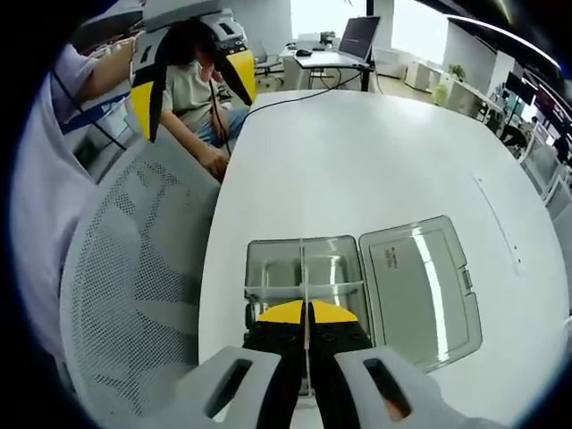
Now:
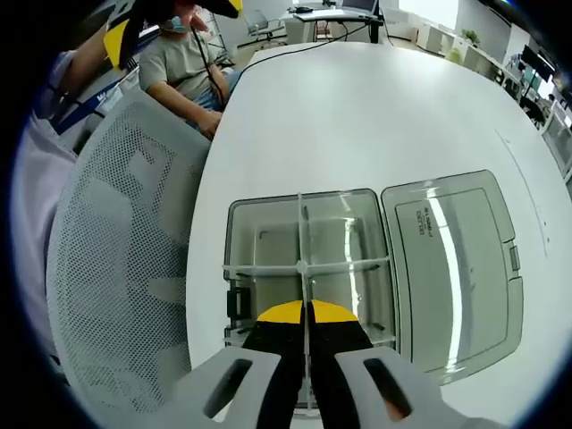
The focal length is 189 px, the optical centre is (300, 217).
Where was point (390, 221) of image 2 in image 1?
[364, 257]
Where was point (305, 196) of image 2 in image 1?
[303, 240]
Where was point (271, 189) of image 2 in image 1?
[274, 231]
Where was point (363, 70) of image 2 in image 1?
[353, 122]
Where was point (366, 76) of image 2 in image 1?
[355, 129]
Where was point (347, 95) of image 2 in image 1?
[337, 149]
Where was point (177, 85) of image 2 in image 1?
[181, 115]
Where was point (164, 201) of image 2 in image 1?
[179, 232]
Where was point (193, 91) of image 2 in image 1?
[195, 123]
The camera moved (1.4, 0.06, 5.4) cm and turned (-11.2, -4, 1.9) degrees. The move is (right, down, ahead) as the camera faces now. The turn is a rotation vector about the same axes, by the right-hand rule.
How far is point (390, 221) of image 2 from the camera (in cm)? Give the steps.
Match in image 1: (364, 257)
Lens distortion: too large to triangulate
Depth by eye ≈ 13.0 cm
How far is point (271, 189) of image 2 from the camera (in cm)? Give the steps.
Match in image 1: (274, 231)
Lens distortion: small
Without the rotation = (274, 231) rotated by (11.2, 4, -1.9) degrees = (287, 195)
Shift in x = 287 - 271 = 16 px
Pixels from centre = 287 - 300 = -13 px
Depth = (focal length · move right - pixels from centre · move ahead) / shift = (189 · 1.4 - (-13) · 5.4) / 16 = (264.6 - (-70.2)) / 16 = 334.8 / 16 = 20.9 cm
